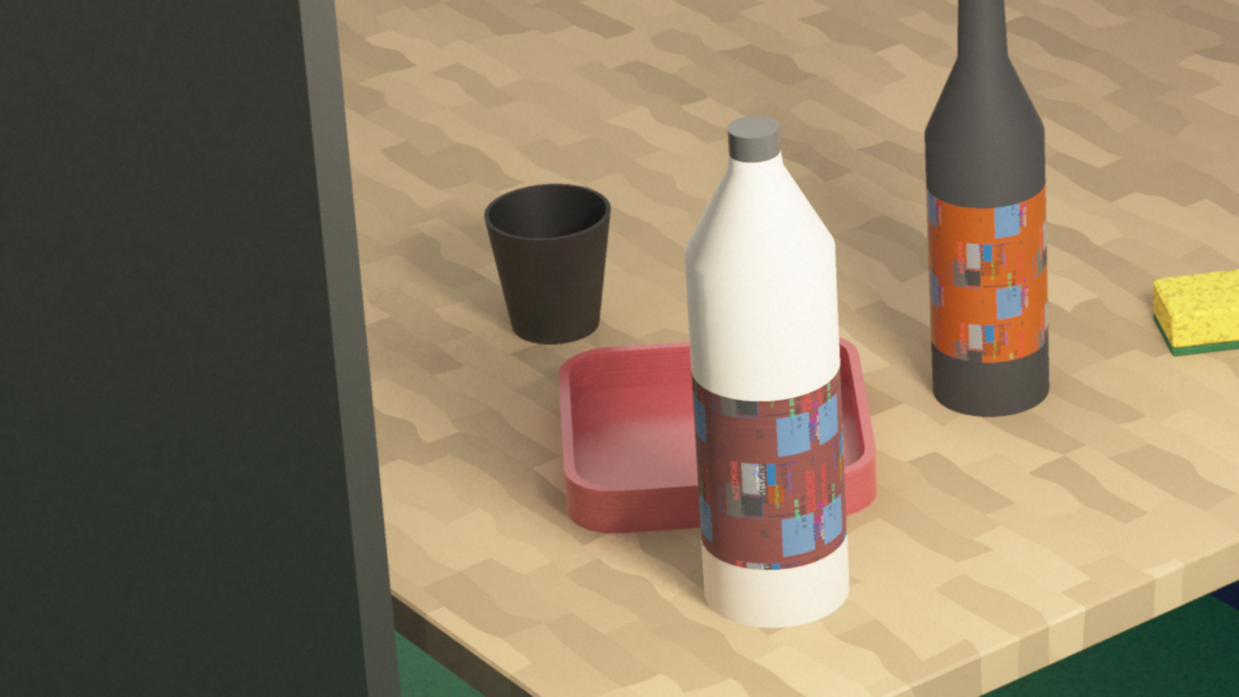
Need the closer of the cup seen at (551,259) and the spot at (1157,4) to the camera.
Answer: cup seen at (551,259)
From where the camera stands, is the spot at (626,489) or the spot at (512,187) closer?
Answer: spot at (626,489)
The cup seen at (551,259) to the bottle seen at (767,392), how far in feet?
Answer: 1.3
